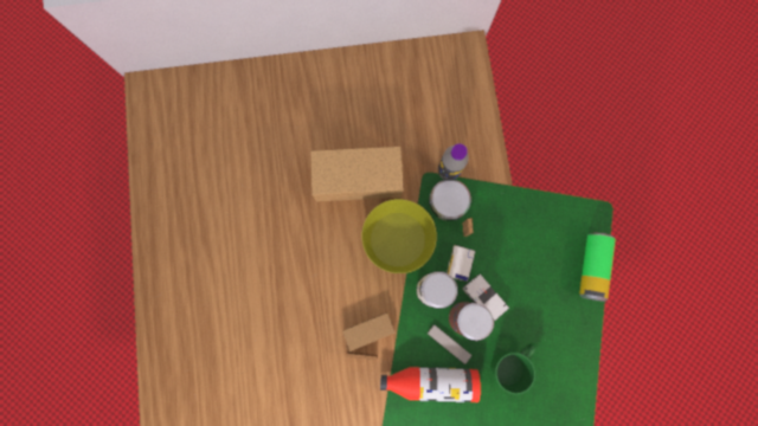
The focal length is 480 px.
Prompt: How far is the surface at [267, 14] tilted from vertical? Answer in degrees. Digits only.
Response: 0

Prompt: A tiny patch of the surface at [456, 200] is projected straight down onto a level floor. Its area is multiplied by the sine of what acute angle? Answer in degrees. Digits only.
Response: 90

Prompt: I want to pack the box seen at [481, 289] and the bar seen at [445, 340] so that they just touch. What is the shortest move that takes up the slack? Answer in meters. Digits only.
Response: 0.08

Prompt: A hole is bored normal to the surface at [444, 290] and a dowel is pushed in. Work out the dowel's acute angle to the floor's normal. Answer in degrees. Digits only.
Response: 0

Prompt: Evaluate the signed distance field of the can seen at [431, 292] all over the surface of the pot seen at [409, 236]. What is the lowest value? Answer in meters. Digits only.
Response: 0.02

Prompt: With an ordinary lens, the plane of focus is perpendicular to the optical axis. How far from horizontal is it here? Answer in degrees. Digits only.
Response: 10

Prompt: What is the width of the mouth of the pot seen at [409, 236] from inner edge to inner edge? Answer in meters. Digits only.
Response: 0.15

